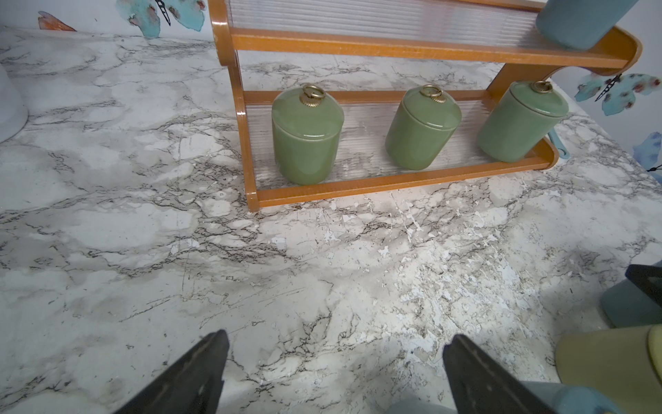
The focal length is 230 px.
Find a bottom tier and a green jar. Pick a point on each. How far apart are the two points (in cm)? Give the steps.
Bottom tier: at (364, 171), depth ≈ 33.1 cm
Green jar: at (307, 112), depth ≈ 22.2 cm
Gap in the image plane ≈ 7.8 cm
Depth gap = 33.1 − 22.2 = 10.9 cm
Distance = √(gap in the image plane² + depth gap²) = √(7.8² + 10.9²) = 13.4 cm
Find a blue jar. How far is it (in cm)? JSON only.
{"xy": [573, 23], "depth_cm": 26.3}
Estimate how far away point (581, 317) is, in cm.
28.4
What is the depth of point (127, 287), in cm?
21.4
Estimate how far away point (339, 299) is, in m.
0.24
